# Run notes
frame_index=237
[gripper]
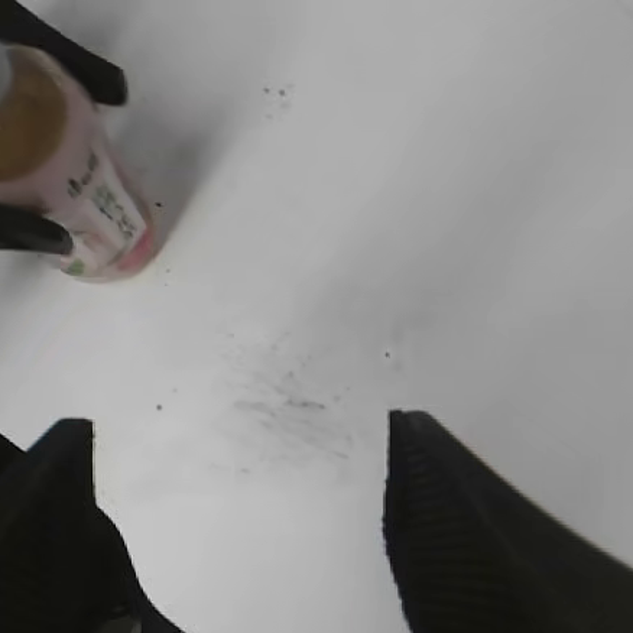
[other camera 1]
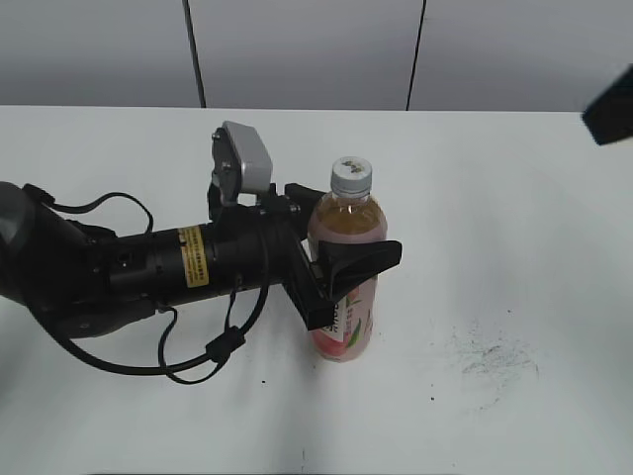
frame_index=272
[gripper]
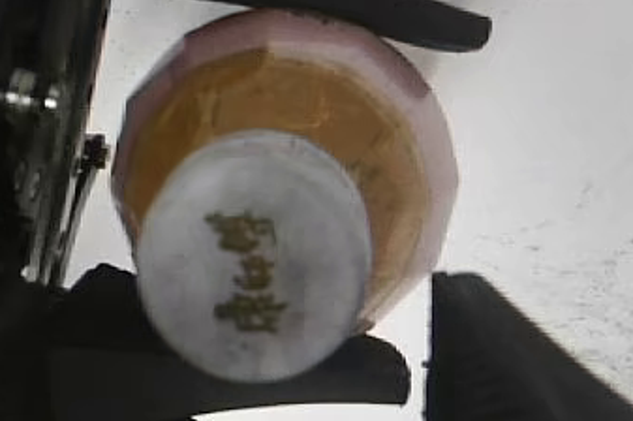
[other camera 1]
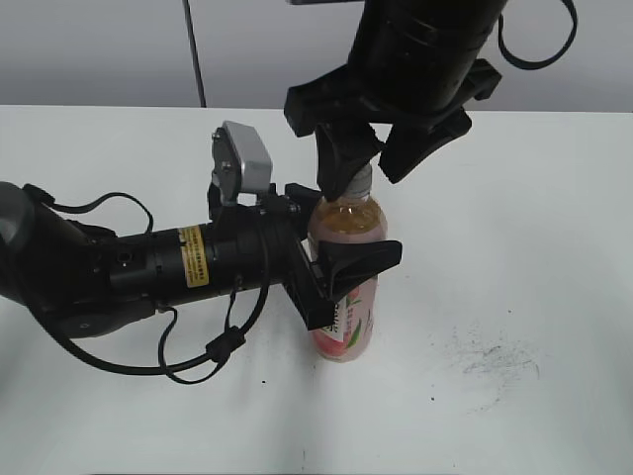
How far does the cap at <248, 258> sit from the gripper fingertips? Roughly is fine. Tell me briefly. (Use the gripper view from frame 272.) About 17 millimeters from the cap at <248, 258>.
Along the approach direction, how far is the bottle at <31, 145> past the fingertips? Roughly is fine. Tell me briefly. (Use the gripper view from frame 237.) 146 millimeters or so.
